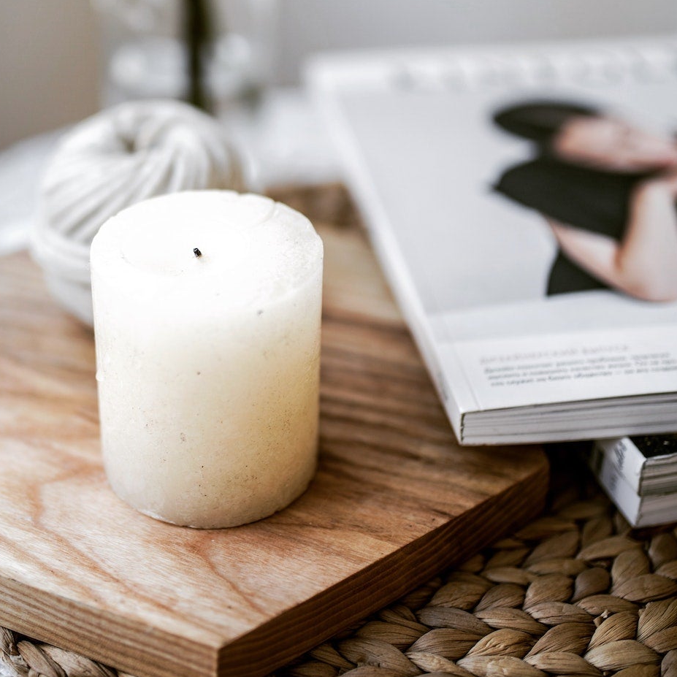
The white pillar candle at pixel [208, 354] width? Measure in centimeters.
6.6
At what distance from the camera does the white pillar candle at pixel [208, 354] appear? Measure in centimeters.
43.8
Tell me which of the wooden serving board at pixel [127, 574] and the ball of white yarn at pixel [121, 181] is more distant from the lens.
ball of white yarn
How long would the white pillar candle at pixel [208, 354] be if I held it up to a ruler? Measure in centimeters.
9.9
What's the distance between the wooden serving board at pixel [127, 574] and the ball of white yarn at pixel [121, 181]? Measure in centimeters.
13.6
